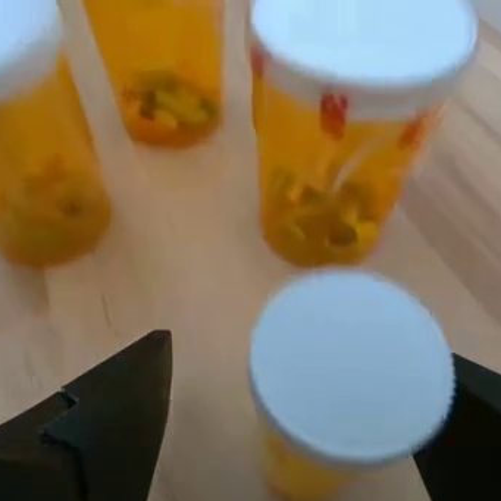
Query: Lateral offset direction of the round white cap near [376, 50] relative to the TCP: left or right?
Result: Right, judging by the image.
